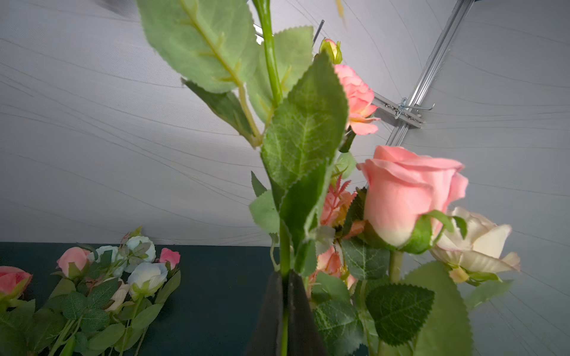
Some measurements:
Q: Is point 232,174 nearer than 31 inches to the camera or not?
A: Yes.
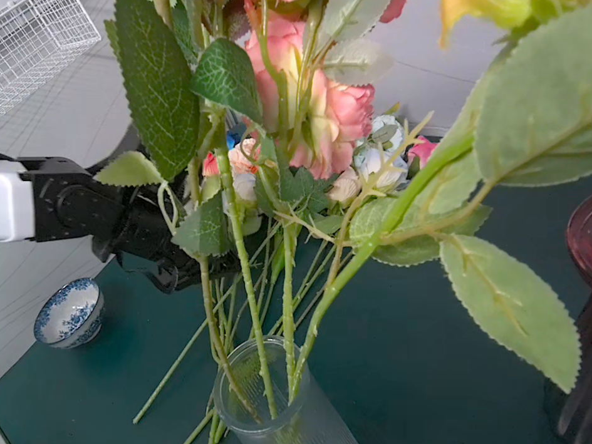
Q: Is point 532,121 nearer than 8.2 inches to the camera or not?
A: Yes.
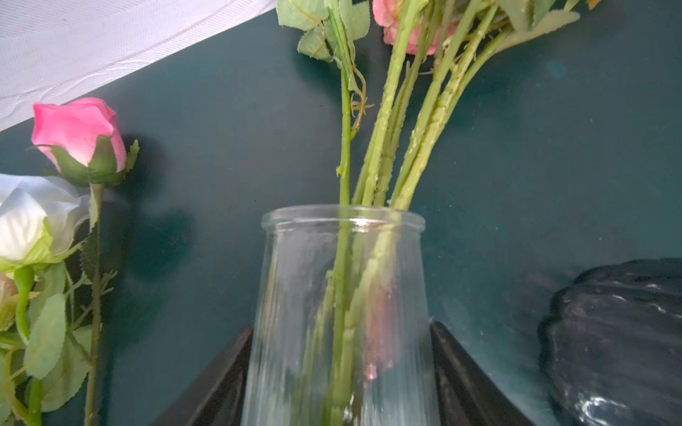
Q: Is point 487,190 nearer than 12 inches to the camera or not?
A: Yes.
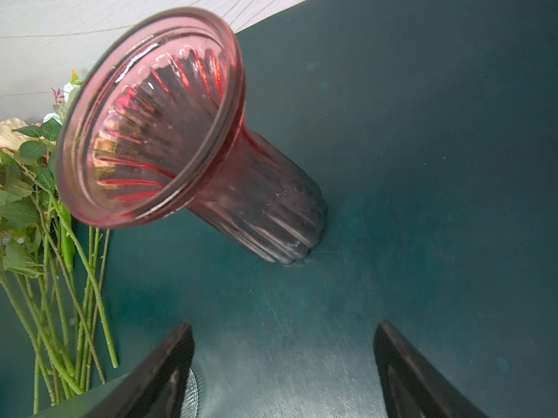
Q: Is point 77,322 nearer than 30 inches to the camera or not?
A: Yes.
